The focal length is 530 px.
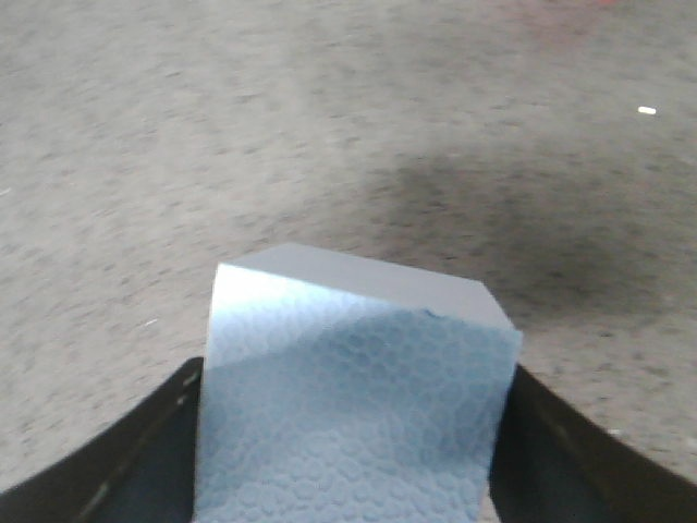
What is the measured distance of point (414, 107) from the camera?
23.5 centimetres

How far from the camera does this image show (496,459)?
99 mm

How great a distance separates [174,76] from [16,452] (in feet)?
0.617

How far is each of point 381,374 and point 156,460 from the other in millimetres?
42

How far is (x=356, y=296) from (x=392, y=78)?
0.160 meters

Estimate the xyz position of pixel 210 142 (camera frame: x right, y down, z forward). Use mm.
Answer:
(-61, -49, 246)

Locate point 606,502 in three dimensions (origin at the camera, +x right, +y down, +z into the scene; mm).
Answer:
(29, 29, 61)

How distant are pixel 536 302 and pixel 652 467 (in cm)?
16.1

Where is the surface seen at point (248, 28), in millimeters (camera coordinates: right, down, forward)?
(-44, -100, 246)

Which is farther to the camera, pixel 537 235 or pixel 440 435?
pixel 537 235

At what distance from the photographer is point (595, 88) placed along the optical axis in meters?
0.227

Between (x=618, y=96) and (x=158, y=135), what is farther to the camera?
(x=158, y=135)

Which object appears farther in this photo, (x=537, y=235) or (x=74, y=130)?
(x=74, y=130)

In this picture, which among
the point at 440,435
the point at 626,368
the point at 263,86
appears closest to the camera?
the point at 440,435

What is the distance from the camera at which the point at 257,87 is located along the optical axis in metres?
0.245

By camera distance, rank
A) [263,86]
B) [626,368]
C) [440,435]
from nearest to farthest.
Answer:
[440,435] < [626,368] < [263,86]

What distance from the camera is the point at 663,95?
8.79 inches

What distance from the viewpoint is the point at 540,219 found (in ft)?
0.743

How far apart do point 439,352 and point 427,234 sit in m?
0.134

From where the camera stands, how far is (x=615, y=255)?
0.728 feet

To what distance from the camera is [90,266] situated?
0.250 meters

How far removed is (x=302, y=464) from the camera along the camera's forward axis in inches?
4.20
